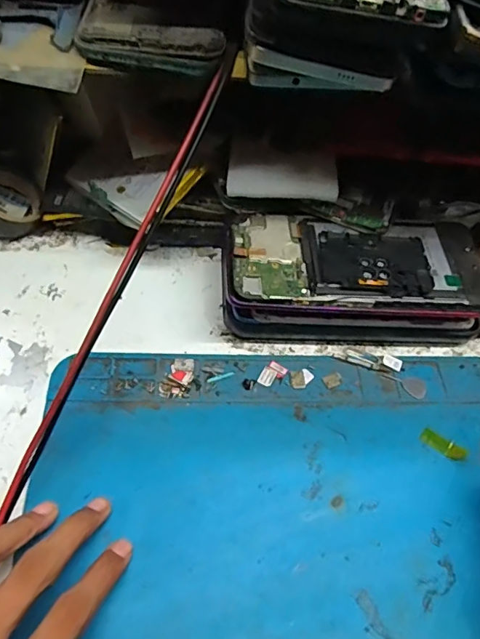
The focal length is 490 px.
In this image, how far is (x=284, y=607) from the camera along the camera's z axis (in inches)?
9.61

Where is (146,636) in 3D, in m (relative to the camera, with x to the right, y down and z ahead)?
(-0.044, 0.150, 0.231)

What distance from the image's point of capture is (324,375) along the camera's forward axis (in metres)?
0.32

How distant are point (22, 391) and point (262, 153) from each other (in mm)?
220

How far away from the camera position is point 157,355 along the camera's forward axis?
1.034 feet

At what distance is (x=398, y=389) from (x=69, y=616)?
224 millimetres

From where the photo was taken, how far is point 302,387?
31.4 centimetres

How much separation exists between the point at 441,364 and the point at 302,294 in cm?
11.7

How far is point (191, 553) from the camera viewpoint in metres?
0.26

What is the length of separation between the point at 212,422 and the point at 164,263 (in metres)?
0.13

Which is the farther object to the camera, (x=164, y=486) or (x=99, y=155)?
(x=99, y=155)

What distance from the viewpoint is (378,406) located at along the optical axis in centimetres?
31.3

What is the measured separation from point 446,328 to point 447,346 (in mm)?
25

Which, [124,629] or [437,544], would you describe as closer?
[124,629]

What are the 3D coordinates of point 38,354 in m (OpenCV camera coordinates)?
(-0.129, 0.022, 0.312)

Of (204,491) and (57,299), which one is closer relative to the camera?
(204,491)

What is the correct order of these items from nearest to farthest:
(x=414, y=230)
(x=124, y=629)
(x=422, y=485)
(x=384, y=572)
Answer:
(x=124, y=629) → (x=384, y=572) → (x=422, y=485) → (x=414, y=230)

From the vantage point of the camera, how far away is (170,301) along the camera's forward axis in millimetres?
344

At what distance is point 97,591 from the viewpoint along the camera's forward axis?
0.22 m

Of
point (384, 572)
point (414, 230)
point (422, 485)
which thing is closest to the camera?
point (384, 572)

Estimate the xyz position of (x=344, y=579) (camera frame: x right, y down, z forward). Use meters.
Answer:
(0.053, 0.133, 0.254)

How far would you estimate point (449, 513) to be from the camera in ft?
0.91

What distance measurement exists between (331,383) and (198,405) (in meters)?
0.09
